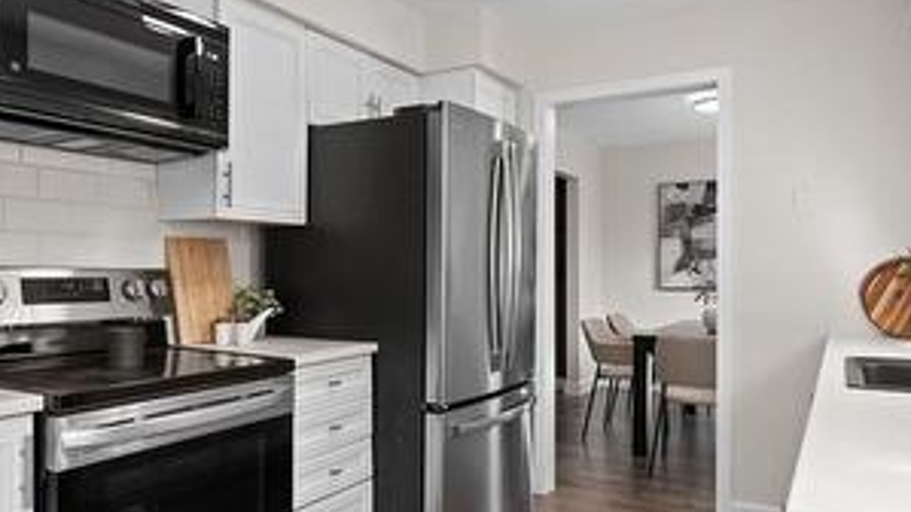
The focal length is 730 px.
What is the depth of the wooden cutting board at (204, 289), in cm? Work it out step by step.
Opposite edges: (194, 234), (209, 344)
Physical size: about 40.9 cm
Size in the image = sqrt((209 - 194)^2 + (344 - 234)^2) = 111 px
Depth = focal length * physical size / size in the image = 730 * 40.9 / 111 = 269.0 cm
